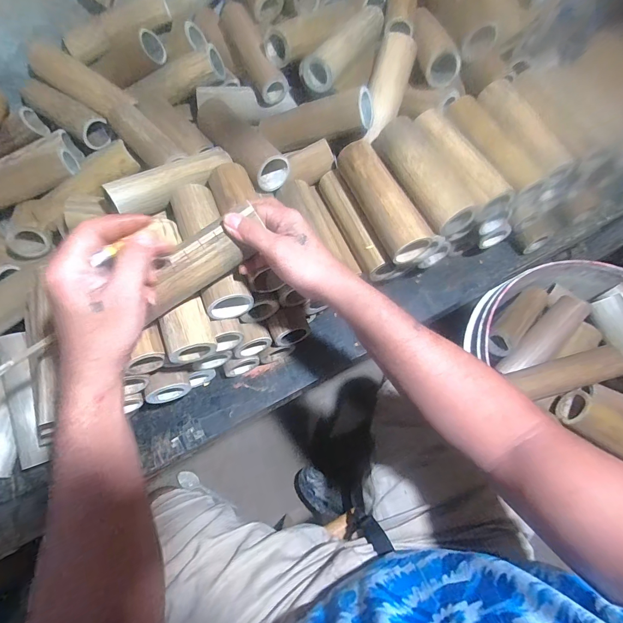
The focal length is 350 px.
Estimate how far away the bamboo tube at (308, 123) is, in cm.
55.2
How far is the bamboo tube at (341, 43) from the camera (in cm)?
55.9
